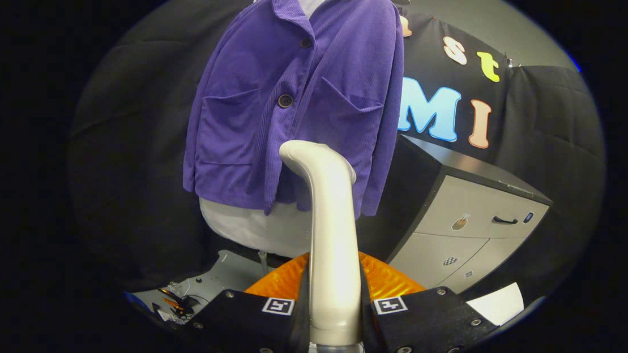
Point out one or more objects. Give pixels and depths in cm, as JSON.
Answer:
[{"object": "white garment steamer", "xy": [330, 229], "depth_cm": 11.3}, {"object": "purple corduroy jacket", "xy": [299, 99], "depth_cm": 24.2}]

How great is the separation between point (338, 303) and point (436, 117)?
0.900 metres

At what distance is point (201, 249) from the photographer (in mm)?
920

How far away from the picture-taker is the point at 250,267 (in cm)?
108.8

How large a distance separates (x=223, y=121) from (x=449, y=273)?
0.731 meters

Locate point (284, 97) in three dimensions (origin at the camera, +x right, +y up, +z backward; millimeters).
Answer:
(-45, 131, -244)

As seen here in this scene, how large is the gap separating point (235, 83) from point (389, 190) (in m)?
0.440

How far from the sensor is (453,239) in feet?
1.034

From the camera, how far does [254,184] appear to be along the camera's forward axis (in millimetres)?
308

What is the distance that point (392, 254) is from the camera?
1.186ft

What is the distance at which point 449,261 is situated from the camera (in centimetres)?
35.0

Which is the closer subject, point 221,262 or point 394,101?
point 394,101

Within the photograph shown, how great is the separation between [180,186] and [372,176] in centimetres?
89.3

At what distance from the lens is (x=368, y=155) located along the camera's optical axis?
0.928 feet

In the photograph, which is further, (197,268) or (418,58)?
(197,268)

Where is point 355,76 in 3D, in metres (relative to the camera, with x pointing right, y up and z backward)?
(0.060, 0.179, -0.242)

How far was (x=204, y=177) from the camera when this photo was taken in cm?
31.7

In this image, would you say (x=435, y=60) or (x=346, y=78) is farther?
(x=435, y=60)
